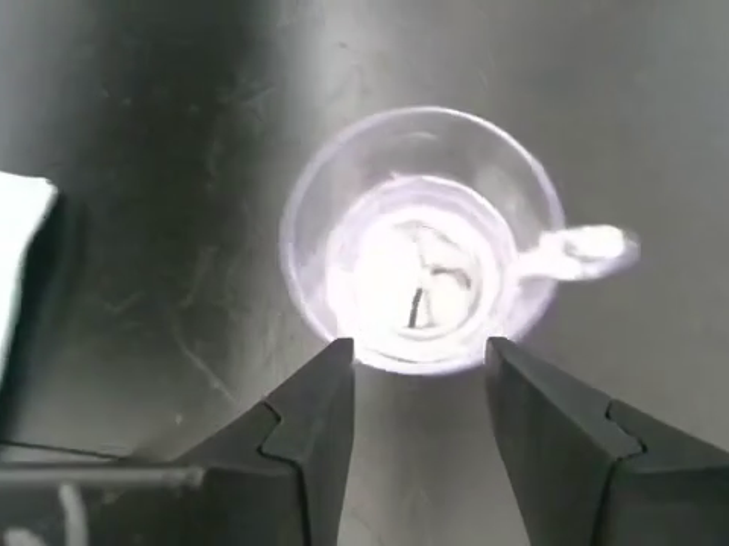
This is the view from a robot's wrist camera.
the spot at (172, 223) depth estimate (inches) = 8.7
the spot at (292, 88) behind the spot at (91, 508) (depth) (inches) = 7.6
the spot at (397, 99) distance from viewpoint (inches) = 8.8
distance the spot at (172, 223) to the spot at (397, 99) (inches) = 4.5
